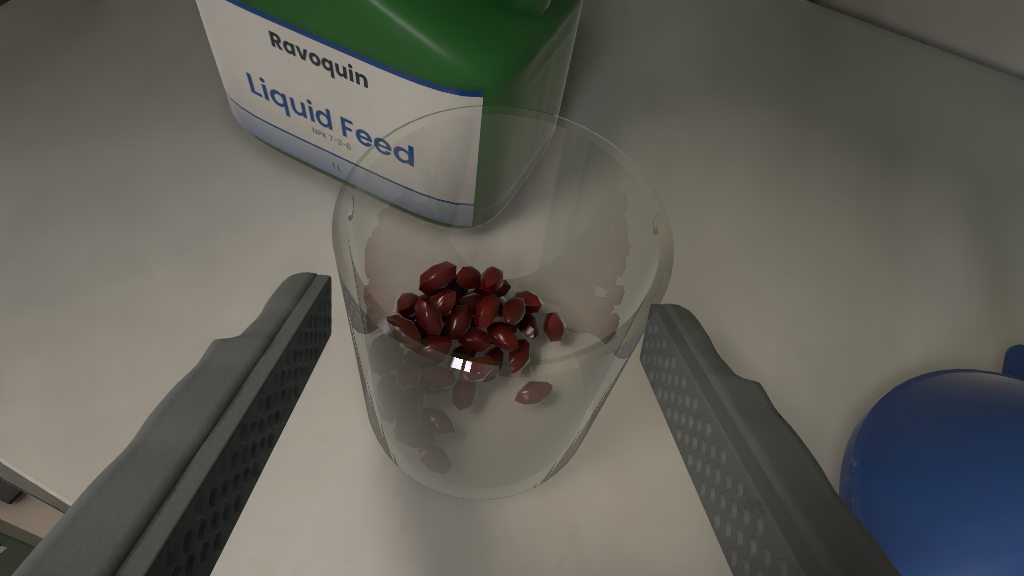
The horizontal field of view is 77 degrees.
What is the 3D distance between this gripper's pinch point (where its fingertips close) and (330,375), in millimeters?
63

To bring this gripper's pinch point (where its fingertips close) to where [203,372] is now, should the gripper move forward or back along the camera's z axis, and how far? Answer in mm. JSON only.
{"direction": "back", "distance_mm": 54}

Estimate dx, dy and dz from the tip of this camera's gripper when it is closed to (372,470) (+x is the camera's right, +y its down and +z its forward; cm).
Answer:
(-3.5, 4.5, 1.8)

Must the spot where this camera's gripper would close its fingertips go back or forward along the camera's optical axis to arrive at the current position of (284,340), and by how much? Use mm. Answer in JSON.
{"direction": "back", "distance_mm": 39}

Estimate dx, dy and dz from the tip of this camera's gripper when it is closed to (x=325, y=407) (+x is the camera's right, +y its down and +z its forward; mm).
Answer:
(-51, 28, 27)

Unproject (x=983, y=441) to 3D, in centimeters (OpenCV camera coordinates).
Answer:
(12.7, 4.1, 17.5)

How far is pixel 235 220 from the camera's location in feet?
0.750

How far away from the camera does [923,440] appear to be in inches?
7.33

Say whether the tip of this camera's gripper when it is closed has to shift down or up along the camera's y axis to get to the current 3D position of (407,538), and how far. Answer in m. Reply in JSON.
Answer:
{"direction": "down", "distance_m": 0.061}

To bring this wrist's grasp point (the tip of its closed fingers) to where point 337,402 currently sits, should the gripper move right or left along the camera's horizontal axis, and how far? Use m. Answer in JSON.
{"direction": "left", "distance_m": 0.047}

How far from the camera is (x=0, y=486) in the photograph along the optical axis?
0.558m

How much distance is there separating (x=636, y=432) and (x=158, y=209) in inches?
7.10

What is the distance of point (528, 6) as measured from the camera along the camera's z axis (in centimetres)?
18.3

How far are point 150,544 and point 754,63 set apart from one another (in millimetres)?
315

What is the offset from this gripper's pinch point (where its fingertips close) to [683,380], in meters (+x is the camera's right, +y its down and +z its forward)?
(0.042, 0.012, -0.032)

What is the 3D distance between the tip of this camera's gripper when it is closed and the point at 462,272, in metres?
0.030

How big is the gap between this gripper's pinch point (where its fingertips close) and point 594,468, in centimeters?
6.0

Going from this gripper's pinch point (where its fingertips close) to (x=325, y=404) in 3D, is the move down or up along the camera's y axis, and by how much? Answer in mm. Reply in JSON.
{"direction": "down", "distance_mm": 27}

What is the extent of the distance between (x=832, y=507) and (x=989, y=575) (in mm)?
100

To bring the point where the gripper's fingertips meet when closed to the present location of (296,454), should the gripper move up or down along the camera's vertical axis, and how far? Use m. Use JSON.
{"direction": "down", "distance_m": 0.040}
